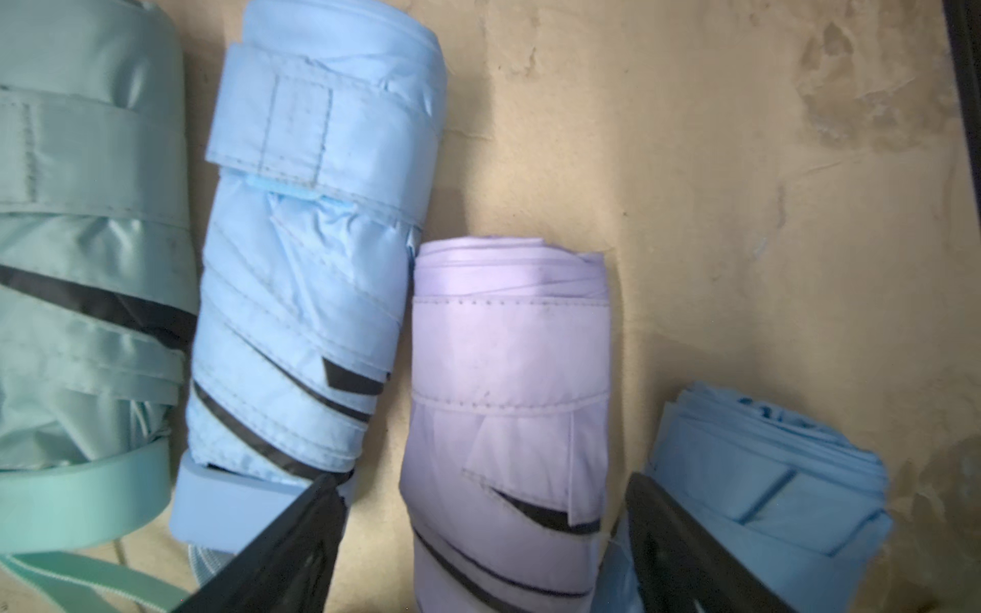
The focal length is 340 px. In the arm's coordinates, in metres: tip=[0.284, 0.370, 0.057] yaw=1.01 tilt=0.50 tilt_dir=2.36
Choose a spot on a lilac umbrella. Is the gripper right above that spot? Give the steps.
Lilac umbrella: at (509, 402)
Where the gripper would land: (487, 500)
Offset right in the image ≈ 0.006 m
Offset up in the image ≈ 0.025 m
Image right, in the arm's axes = (cos(yaw), sin(yaw)) = (cos(1.01), sin(1.01)) = (0.532, 0.847)
Image up, in the arm's axes = (-sin(yaw), cos(yaw)) = (-0.847, 0.532)
Move = offset right × image right + offset up × image up = 0.006 × (0.532, 0.847) + 0.025 × (-0.847, 0.532) = (-0.018, 0.018) m
Goal = tip + move = (0.284, 0.370) + (-0.018, 0.018) = (0.266, 0.388) m
Length of the move = √((-0.018)² + 0.018²) = 0.025 m
Lined up (within 0.02 m)? 0.025 ≥ 0.02, so no
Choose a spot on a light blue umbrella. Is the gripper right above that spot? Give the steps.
Light blue umbrella: at (314, 255)
Where the gripper would land: (487, 500)
Offset right in the image ≈ -0.048 m
Offset up in the image ≈ 0.062 m
Image right, in the arm's axes = (cos(yaw), sin(yaw)) = (cos(1.01), sin(1.01)) = (0.532, 0.847)
Image up, in the arm's axes = (-sin(yaw), cos(yaw)) = (-0.847, 0.532)
Move = offset right × image right + offset up × image up = -0.048 × (0.532, 0.847) + 0.062 × (-0.847, 0.532) = (-0.078, -0.008) m
Goal = tip + move = (0.284, 0.370) + (-0.078, -0.008) = (0.206, 0.362) m
Length of the move = √((-0.078)² + (-0.008)²) = 0.078 m
Lined up (within 0.02 m)? 0.078 ≥ 0.02, so no
